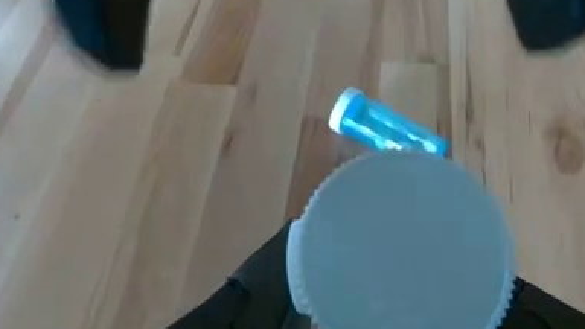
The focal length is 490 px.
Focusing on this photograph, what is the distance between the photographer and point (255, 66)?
1.055 ft

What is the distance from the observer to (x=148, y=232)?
26.3 cm

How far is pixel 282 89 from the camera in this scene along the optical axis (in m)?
0.31

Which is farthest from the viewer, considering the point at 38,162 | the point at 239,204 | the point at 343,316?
the point at 38,162

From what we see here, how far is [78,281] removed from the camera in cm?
25.2

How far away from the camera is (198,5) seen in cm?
35.8

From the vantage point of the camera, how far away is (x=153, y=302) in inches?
9.57

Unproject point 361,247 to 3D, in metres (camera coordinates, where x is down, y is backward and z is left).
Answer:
(0.010, -0.061, -0.009)

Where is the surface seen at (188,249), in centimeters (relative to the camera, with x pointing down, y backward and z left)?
(4.3, -25.7, 5.3)

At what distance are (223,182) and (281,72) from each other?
3.38 inches

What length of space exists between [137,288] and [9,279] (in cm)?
6.6

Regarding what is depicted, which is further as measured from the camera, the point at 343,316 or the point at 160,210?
the point at 160,210

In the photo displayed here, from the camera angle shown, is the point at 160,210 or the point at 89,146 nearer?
the point at 160,210

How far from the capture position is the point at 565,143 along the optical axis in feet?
0.89

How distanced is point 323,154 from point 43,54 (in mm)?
208

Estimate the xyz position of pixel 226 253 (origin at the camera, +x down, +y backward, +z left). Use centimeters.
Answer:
(4.5, -25.3, 3.3)

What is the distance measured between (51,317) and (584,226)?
0.27 meters

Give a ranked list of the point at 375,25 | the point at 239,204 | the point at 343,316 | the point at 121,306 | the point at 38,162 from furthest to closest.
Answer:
1. the point at 375,25
2. the point at 38,162
3. the point at 239,204
4. the point at 121,306
5. the point at 343,316

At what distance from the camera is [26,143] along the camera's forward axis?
30.1 cm

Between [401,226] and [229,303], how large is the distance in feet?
0.08

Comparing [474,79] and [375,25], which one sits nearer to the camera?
[474,79]

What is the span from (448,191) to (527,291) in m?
0.02

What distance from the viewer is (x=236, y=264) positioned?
0.25m
